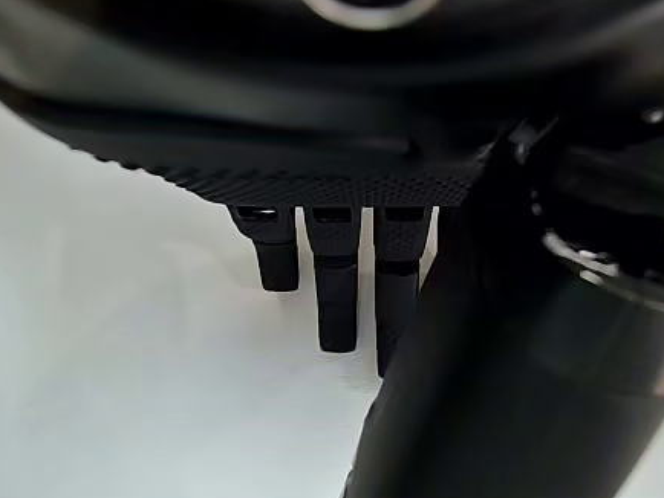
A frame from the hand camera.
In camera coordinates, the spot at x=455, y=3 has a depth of 4.4 cm.
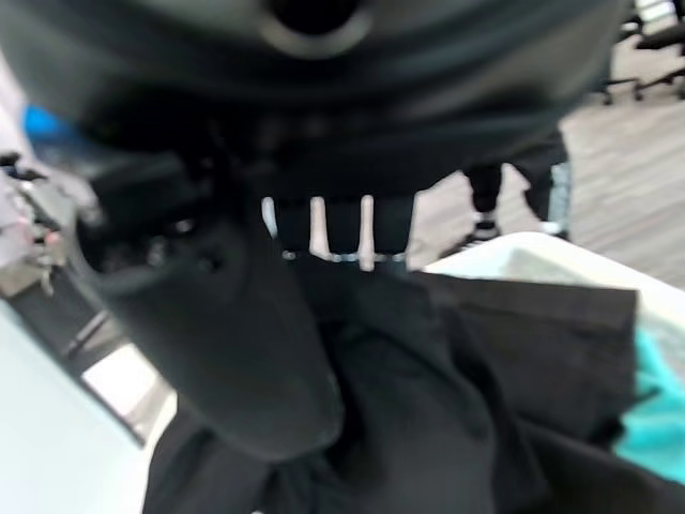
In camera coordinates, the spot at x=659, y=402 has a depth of 12.5 cm.
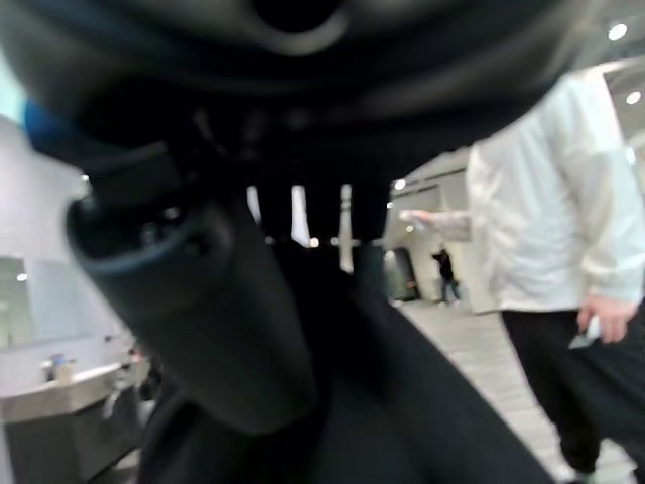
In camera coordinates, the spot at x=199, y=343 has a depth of 6.1 cm.
